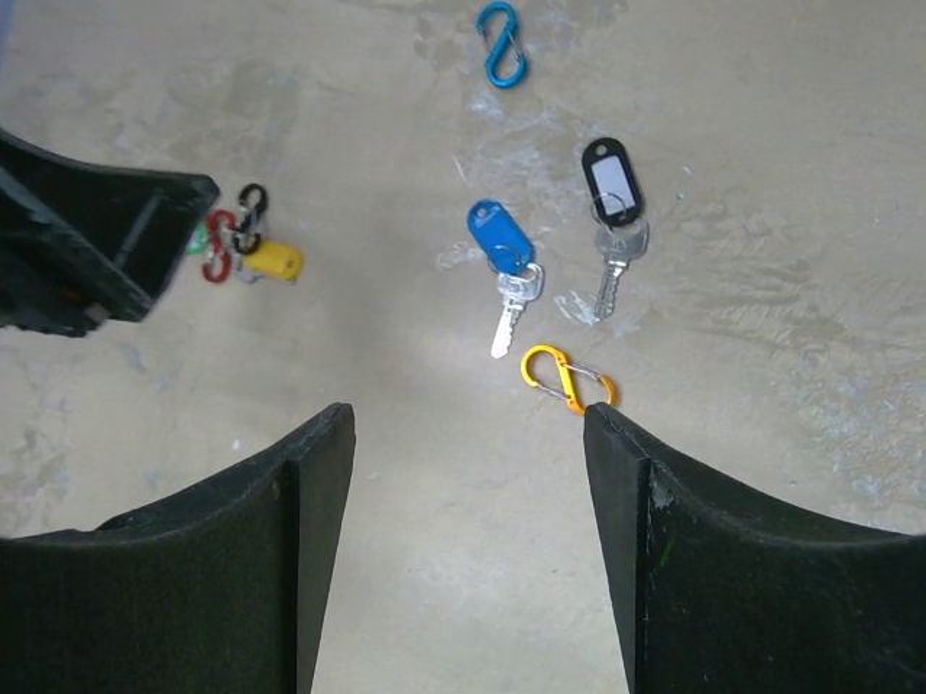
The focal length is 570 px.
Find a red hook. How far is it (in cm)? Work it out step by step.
Location: (220, 252)
Endpoints: (215, 282), (221, 211)
Size in the image = √((221 - 215)² + (282 - 211)²) = 71 px
True size ≈ 5.1 cm
Depth = focal length · true size / size in the image = 570 · 5.1 / 71 = 40.9 cm
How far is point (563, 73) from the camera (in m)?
0.303
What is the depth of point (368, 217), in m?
0.347
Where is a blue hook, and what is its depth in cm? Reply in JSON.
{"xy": [507, 39], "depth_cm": 31.4}
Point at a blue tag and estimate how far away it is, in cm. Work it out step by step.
Location: (497, 232)
Endpoints: (482, 249), (515, 224)
Size in the image = √((515 - 482)² + (249 - 224)²) = 41 px
True size ≈ 2.2 cm
Depth = focal length · true size / size in the image = 570 · 2.2 / 41 = 30.6 cm
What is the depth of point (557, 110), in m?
0.302
